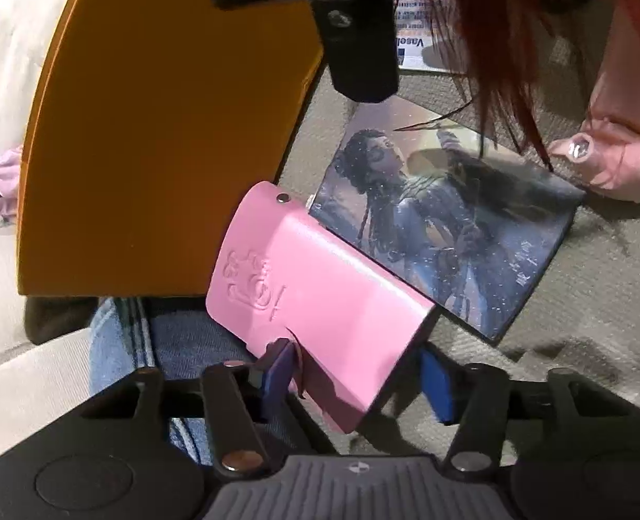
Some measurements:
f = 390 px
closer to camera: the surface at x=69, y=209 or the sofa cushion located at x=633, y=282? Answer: The nearer to the camera, of the surface at x=69, y=209 and the sofa cushion located at x=633, y=282, is the sofa cushion located at x=633, y=282.
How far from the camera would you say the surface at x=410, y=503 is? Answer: Looking through the camera, the surface at x=410, y=503 is about 4.8 centimeters away.
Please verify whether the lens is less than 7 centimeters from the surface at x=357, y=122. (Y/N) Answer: N
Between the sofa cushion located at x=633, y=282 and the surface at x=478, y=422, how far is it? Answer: The surface at x=478, y=422 and the sofa cushion located at x=633, y=282 are 8.0 centimeters apart.
